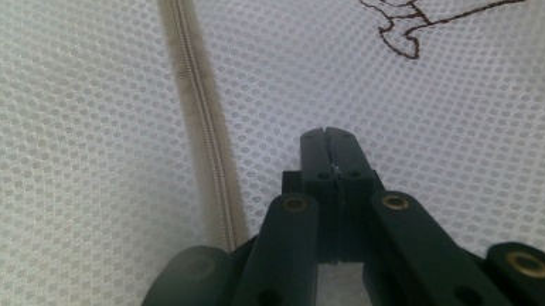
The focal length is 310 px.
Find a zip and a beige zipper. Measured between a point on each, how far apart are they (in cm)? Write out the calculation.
Zip: at (232, 231), depth ≈ 9.6 cm
Beige zipper: at (218, 182), depth ≈ 10.2 cm
Difference in the image plane ≈ 1.6 cm
Depth difference = 10.2 − 9.6 = 0.6 cm
Total distance = √(difference in the image plane² + depth difference²) = √(1.6² + 0.6²) = 1.7 cm
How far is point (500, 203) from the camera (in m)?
0.096
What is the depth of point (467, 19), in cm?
14.5
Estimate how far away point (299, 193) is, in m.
0.074
